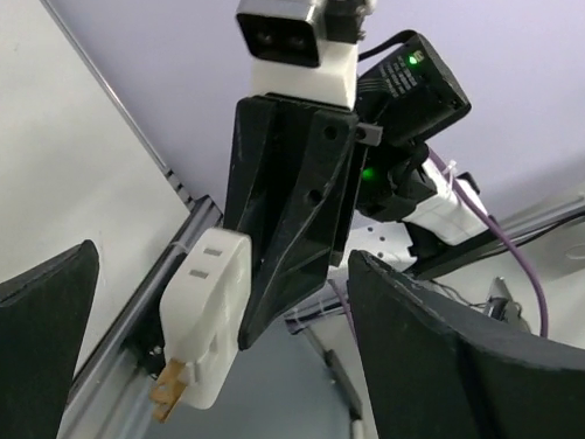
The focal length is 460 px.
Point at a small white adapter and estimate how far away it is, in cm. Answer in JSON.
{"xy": [207, 295], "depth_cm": 16.3}
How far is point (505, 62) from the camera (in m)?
0.686
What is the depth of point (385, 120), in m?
0.309
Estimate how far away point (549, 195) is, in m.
0.759
